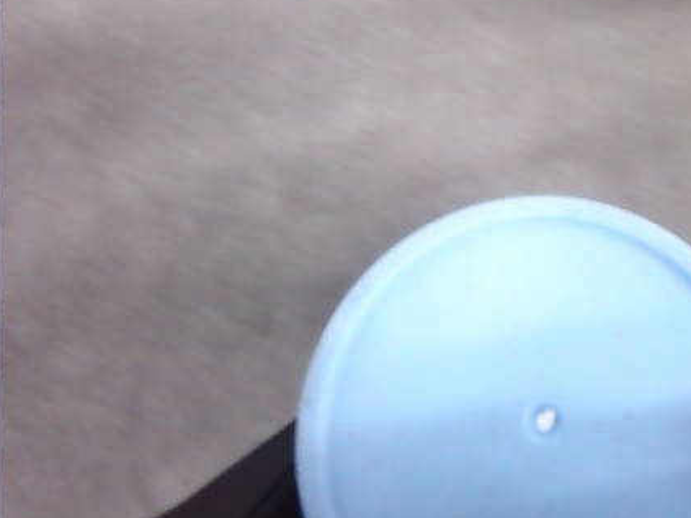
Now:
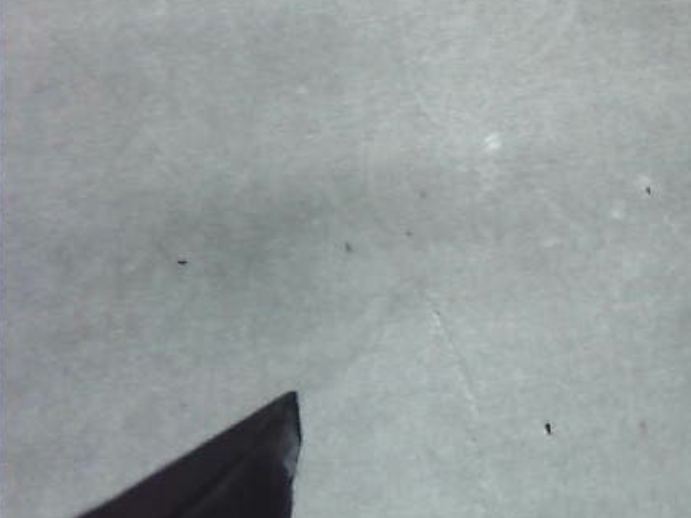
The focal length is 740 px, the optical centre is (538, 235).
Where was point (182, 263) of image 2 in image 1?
out of view
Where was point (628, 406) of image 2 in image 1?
out of view
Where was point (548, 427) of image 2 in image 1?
out of view
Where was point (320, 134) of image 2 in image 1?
out of view
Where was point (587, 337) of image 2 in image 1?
out of view
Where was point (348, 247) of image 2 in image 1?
out of view
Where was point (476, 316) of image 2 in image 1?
out of view
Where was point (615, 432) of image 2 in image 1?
out of view
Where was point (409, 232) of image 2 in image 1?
out of view
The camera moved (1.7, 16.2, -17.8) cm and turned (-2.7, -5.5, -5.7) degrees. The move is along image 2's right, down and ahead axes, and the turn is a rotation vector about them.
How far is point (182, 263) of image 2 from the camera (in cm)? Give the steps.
Same point in image 1: out of view, so can't triangulate
Depth by eye: about 34.0 cm
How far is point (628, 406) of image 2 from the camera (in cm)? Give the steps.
Same point in image 1: out of view, so can't triangulate
Depth by eye: about 34.6 cm
